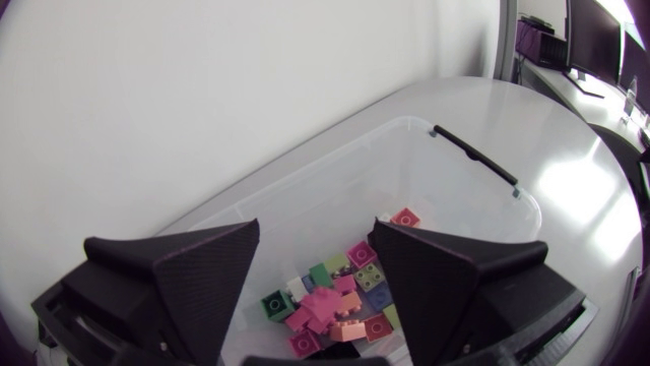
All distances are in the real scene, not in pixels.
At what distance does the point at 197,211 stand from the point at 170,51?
32.8cm

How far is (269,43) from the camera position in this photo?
1.270 feet

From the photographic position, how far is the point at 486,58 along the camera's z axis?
100.2 cm

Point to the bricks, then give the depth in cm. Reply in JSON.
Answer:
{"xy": [340, 299], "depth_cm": 24.5}

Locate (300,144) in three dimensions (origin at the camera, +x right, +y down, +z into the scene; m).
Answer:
(-0.037, -0.051, 0.556)

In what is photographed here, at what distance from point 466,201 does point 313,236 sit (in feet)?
0.575

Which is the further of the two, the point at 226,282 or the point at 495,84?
the point at 495,84

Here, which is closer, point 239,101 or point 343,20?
point 239,101

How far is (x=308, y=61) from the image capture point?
45.4 cm

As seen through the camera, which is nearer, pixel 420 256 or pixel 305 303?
pixel 420 256

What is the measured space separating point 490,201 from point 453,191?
48 mm

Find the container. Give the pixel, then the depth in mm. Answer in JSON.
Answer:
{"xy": [477, 215], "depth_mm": 195}

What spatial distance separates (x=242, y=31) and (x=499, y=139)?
23.46 inches

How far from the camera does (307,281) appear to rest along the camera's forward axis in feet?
0.893

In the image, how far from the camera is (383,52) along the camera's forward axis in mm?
554

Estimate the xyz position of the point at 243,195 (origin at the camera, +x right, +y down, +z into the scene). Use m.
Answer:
(-0.148, 0.061, 0.454)

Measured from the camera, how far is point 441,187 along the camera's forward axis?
23.5cm

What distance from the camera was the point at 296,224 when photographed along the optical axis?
23.2cm

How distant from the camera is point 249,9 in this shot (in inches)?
12.96
